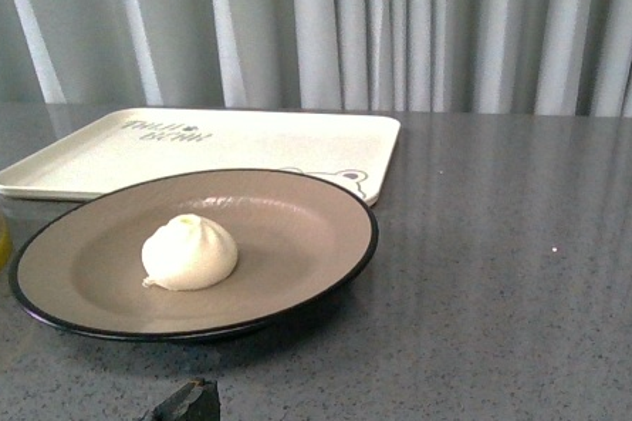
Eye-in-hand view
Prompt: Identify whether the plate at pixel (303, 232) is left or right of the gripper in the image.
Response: left

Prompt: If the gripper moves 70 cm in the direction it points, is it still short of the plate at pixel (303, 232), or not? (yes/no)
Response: No

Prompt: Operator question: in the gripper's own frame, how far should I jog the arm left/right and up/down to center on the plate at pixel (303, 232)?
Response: 7.4 cm left and 11.7 cm down

